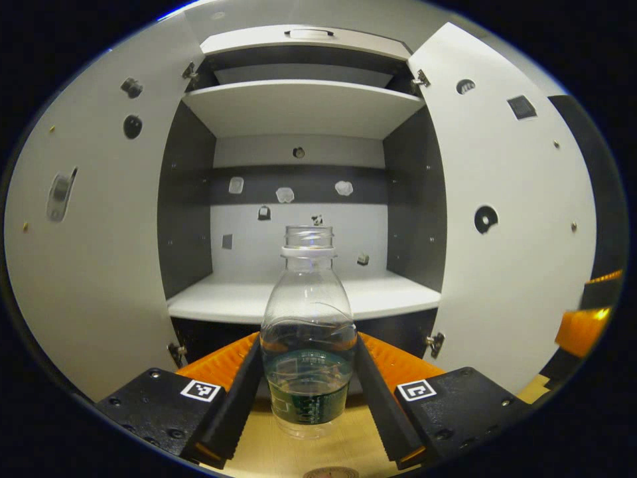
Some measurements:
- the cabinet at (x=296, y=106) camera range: 0.376 metres
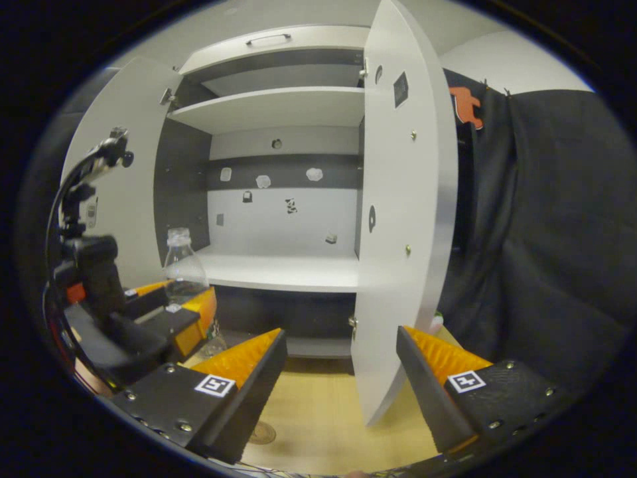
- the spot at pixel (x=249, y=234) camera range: 0.642 metres
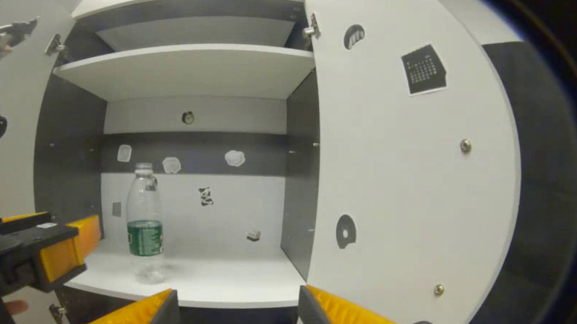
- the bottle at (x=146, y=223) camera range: 0.299 metres
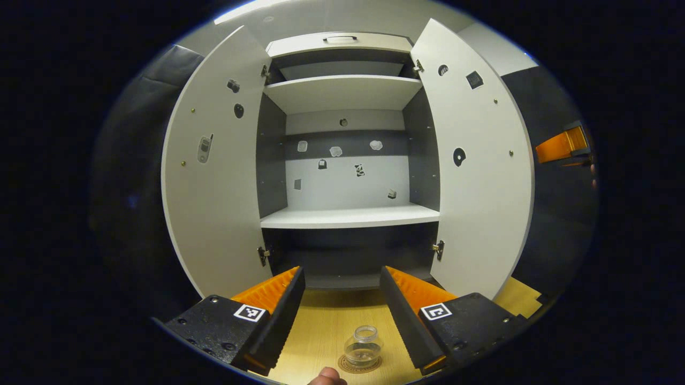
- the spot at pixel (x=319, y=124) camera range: 0.615 metres
